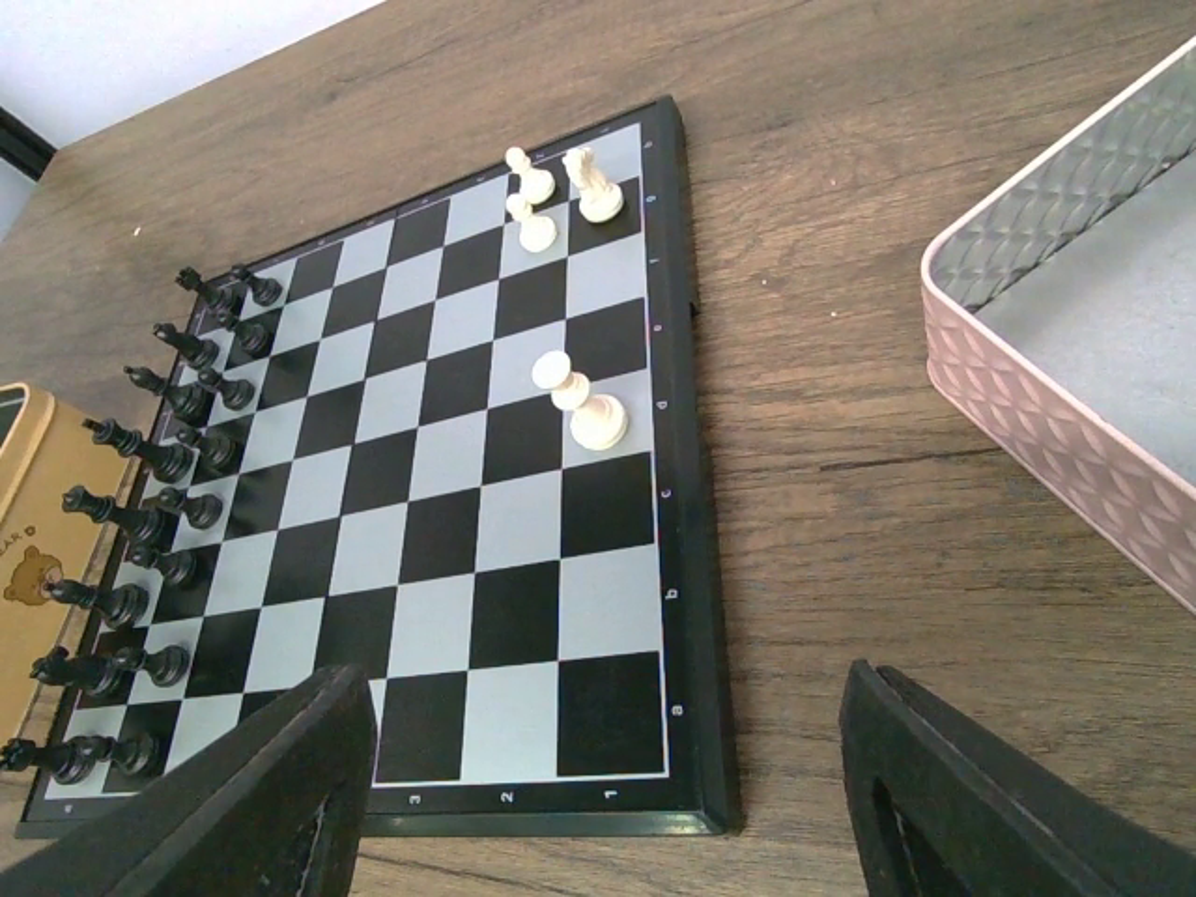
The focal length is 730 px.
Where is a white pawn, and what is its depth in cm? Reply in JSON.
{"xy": [537, 182], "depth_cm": 30.9}
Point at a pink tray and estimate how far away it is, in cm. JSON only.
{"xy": [1060, 288], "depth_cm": 21.4}
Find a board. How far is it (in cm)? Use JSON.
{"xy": [421, 531], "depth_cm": 25.9}
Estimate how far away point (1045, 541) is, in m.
0.189
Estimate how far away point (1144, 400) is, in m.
0.192
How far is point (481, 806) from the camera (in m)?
0.205
